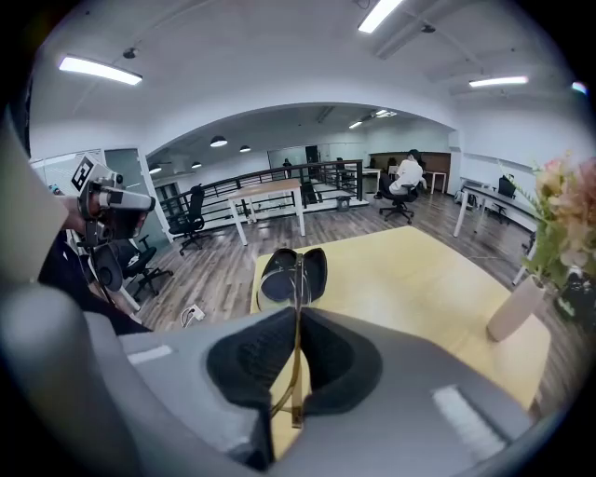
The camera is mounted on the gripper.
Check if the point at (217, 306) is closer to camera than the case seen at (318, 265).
Nope.
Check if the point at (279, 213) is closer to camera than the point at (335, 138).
Yep.
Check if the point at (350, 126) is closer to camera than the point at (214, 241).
Nope.
